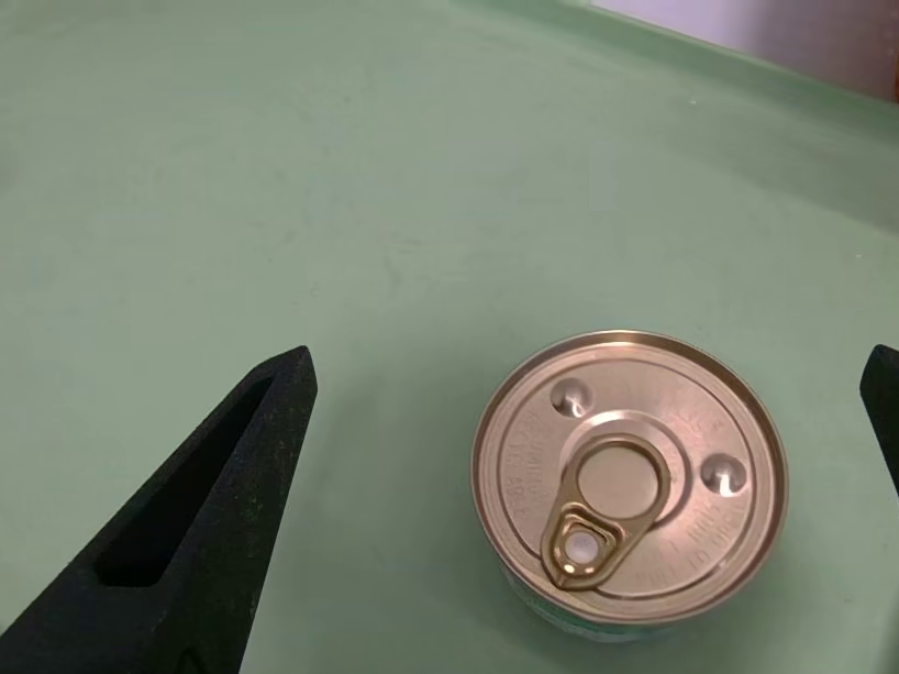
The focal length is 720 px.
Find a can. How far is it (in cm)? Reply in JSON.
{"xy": [629, 463], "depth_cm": 15.1}
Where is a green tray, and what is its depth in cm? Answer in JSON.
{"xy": [150, 190], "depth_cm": 23.3}
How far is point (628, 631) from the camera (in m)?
0.148
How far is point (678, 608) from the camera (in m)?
0.137
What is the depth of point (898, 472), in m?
0.105
